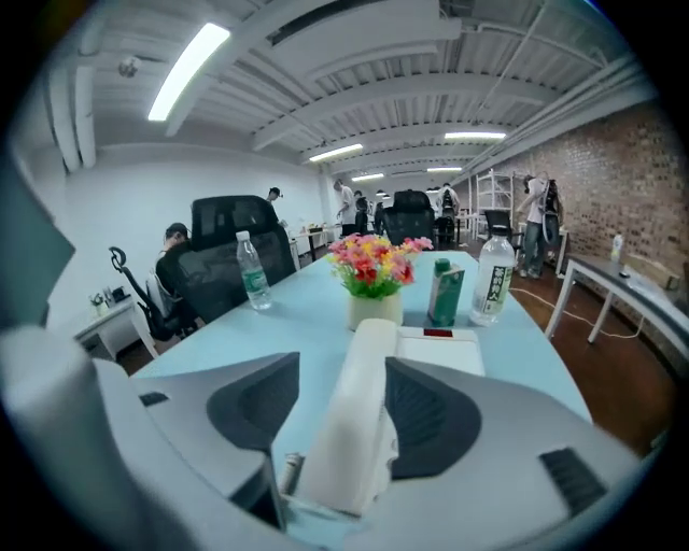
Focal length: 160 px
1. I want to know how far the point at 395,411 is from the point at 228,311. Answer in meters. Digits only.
0.55
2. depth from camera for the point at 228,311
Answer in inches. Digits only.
18
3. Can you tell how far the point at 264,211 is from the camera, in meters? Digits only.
0.59
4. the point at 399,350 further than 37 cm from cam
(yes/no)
no
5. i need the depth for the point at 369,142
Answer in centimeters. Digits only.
310
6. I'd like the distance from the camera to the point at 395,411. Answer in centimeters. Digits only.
8
